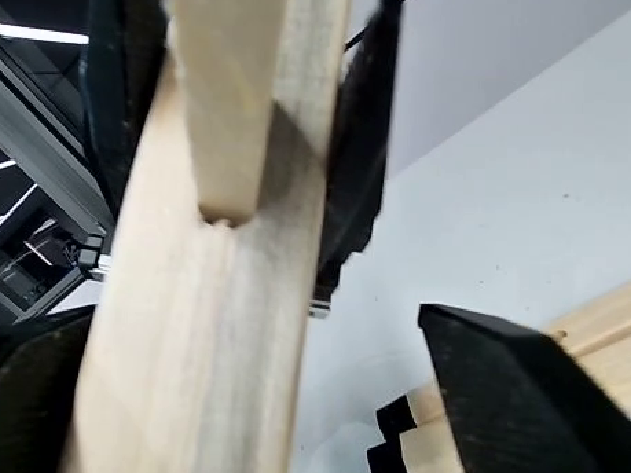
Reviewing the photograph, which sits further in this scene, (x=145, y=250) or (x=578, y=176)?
(x=578, y=176)

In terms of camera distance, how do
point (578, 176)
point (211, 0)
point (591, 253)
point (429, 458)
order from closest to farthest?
1. point (211, 0)
2. point (429, 458)
3. point (591, 253)
4. point (578, 176)

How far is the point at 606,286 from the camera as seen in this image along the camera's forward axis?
32.5 centimetres

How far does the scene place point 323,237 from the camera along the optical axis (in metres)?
0.093

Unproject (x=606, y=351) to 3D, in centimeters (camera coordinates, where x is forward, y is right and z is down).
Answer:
(26.3, 17.5, 7.0)

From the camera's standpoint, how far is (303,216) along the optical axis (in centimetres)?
7.9

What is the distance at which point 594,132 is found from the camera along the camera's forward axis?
509 millimetres

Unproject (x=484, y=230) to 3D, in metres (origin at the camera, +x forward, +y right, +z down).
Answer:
(0.488, 0.186, -0.005)

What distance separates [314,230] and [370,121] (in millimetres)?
23

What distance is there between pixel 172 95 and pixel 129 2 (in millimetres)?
16

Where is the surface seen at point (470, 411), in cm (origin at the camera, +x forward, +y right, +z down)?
(7.9, 2.9, 3.3)

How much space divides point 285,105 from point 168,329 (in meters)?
0.049

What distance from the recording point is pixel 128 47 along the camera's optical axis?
78 millimetres

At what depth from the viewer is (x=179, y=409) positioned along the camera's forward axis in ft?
0.209

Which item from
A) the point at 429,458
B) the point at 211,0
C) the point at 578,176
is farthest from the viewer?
the point at 578,176

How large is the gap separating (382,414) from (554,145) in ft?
1.312

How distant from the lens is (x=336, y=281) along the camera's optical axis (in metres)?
0.111

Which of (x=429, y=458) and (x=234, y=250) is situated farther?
(x=429, y=458)

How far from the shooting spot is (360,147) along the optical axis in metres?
0.084

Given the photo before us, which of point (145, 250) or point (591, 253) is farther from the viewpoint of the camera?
point (591, 253)

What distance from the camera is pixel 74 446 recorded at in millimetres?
63

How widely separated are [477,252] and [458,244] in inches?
1.58
